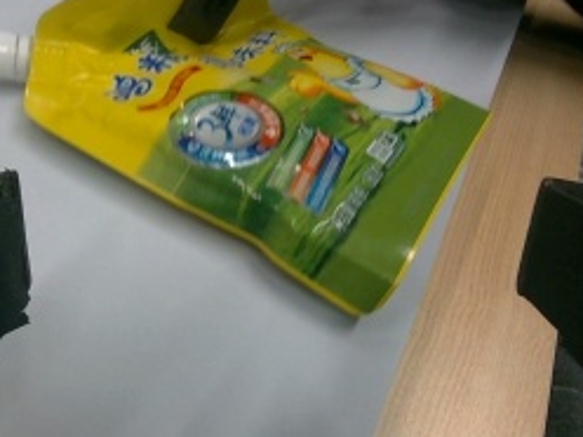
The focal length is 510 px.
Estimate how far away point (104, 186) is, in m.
0.197
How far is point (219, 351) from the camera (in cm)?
15.4
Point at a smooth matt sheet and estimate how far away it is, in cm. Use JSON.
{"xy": [175, 341], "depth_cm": 15.5}
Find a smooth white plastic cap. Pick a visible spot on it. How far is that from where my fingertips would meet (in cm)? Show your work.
Where the fingertips would meet: pixel (272, 205), depth ≈ 11.2 cm
Smooth white plastic cap: pixel (5, 57), depth ≈ 22.1 cm
Forward = object depth - fingertip depth = 22.1 - 11.2 = 10.9 cm
Right of the fingertips ≈ -10.6 cm
Down from the fingertips ≈ -5.8 cm
Distance = sqrt(forward^2 + right^2 + down^2) = sqrt(10.9^2 + (-10.6)^2 + (-5.8)^2) = 16.3 cm
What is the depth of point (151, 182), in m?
0.190
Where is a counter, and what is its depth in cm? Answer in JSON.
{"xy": [480, 283], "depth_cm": 20.4}
